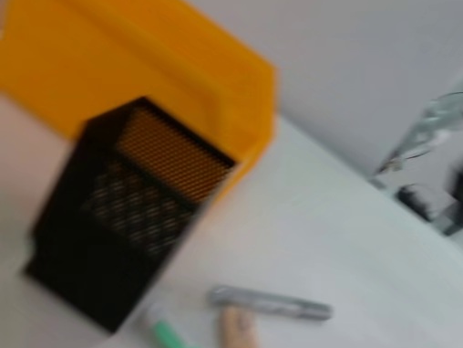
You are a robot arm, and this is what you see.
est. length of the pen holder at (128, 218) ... 12.2 centimeters
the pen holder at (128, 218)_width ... 7.0 centimeters
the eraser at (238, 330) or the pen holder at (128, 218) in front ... the pen holder
